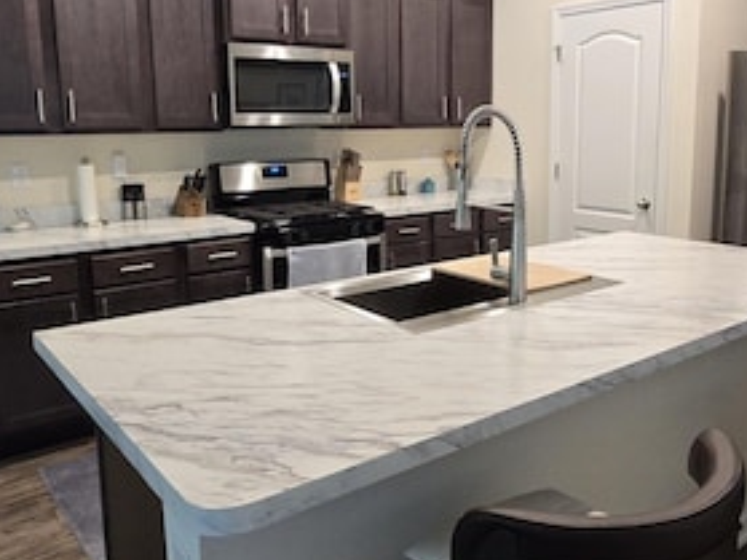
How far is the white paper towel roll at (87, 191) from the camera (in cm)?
347.4
